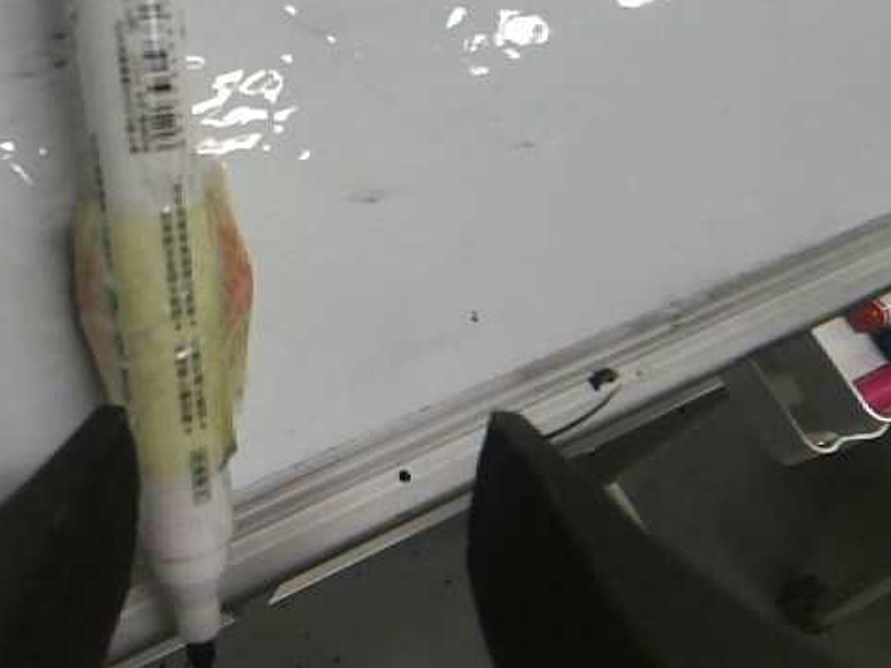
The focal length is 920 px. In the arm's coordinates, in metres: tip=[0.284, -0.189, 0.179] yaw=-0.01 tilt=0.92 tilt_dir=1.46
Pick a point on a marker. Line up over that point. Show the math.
Marker: at (166, 348)
Where the gripper would land: (242, 588)
Gap right in the picture ≈ -0.019 m
Gap up in the picture ≈ 0.025 m
Picture right, in the arm's axes = (cos(yaw), sin(yaw)) = (cos(-0.01), sin(-0.01)) = (1.000, -0.010)
Picture up, in the arm's axes = (-sin(yaw), cos(yaw)) = (0.010, 1.000)
Move = gap right × picture right + gap up × picture up = -0.019 × (1.000, -0.010) + 0.025 × (0.010, 1.000) = (-0.019, 0.025) m
Goal = tip + move = (0.284, -0.189) + (-0.019, 0.025) = (0.265, -0.164) m
Distance to move = √((-0.019)² + 0.025²) = 0.031 m
Lined up before the move (within 0.02 m)? 0.031 ≥ 0.02, so no
